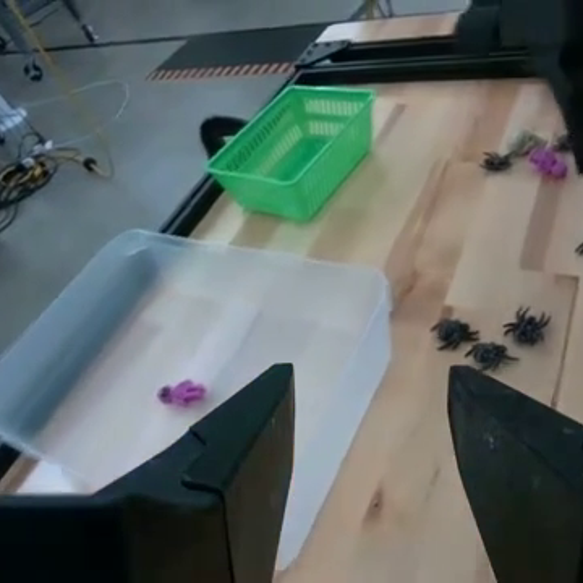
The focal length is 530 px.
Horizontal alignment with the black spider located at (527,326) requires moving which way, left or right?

right

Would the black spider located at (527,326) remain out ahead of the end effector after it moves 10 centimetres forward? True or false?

true

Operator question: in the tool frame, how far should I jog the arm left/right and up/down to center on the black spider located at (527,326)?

right 12.5 centimetres / down 8.4 centimetres

